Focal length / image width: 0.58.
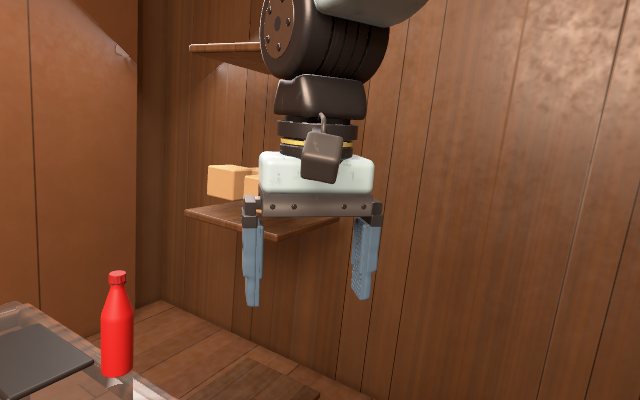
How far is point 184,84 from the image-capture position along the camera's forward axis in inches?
87.29

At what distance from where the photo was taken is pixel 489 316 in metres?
1.491

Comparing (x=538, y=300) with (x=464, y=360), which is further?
(x=464, y=360)

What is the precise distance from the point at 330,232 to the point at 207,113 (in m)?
1.003

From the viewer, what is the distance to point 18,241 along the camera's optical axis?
66.55 inches

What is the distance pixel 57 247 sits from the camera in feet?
6.023

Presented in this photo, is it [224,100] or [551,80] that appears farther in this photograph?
[224,100]

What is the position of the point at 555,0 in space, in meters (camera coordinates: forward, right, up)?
(1.274, 0.794, 0.673)

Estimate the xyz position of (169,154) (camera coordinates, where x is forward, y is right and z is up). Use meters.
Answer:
(2.351, -0.937, 0.283)

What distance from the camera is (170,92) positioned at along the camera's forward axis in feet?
7.498

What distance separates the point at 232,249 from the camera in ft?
7.099

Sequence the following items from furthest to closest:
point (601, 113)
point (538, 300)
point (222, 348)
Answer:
point (222, 348)
point (538, 300)
point (601, 113)

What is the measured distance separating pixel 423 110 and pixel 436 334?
3.091 feet

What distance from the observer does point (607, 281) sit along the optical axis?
1.284 metres

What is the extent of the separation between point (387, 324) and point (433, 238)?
46.3 cm

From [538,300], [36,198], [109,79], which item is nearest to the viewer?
[538,300]

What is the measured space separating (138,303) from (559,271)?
2.309 m

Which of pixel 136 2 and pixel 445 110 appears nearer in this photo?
pixel 445 110

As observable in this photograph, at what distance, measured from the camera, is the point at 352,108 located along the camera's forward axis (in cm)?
30.3

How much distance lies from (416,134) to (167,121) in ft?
5.110

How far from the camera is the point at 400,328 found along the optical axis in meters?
1.689

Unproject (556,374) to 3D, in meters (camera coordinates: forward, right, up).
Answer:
(1.393, 0.873, -0.644)

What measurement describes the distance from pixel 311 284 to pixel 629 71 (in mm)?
1501
